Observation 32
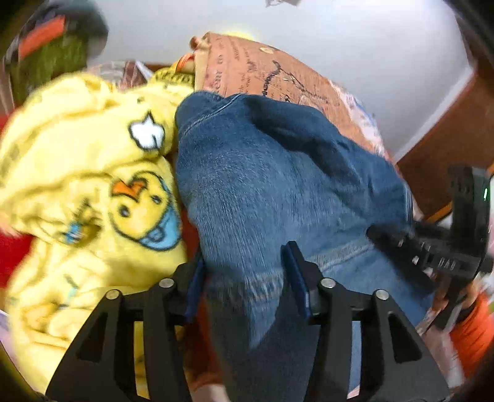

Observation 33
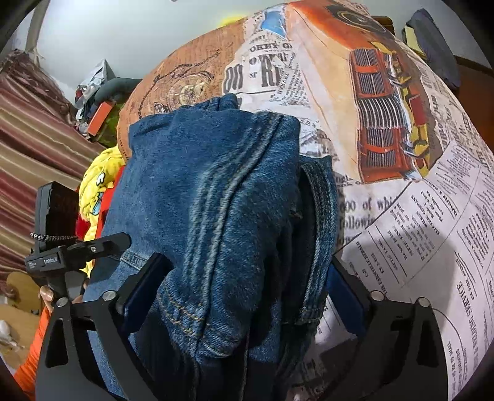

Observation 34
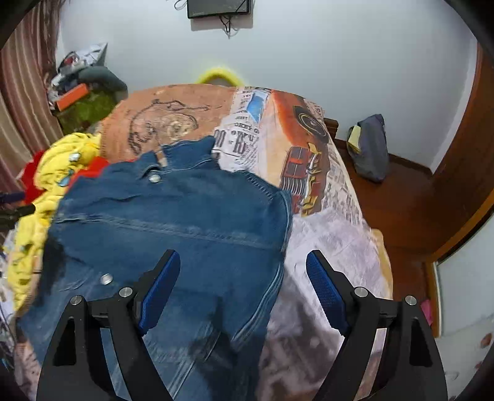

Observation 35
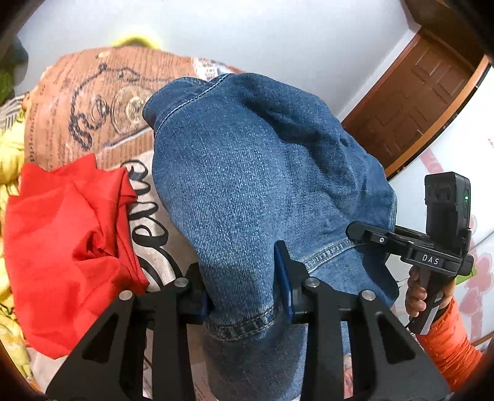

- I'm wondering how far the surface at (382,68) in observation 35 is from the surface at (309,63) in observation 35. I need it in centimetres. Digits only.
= 94.9
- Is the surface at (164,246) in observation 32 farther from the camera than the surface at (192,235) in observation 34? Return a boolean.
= false
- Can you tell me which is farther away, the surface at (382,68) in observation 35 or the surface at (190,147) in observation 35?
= surface at (382,68) in observation 35
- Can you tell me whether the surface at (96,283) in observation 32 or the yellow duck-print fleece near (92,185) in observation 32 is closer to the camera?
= surface at (96,283) in observation 32
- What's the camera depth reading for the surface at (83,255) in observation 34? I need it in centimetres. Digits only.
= 22.4
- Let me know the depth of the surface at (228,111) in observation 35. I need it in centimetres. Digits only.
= 11.6
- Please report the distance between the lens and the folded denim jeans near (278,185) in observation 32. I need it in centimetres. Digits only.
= 11.9
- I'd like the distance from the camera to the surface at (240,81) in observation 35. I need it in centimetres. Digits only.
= 12.4
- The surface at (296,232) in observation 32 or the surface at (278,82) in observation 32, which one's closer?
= surface at (296,232) in observation 32
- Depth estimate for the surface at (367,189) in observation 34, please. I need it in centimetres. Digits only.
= 108.0
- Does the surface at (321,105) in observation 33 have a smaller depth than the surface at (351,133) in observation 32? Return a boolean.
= true
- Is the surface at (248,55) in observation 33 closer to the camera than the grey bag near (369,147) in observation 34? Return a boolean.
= true
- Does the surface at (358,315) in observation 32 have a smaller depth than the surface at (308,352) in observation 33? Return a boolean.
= true
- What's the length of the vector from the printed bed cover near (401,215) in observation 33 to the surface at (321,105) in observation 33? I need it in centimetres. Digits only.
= 15.1
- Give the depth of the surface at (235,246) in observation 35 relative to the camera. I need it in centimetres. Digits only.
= 8.4
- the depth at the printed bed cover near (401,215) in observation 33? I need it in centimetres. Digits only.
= 8.5
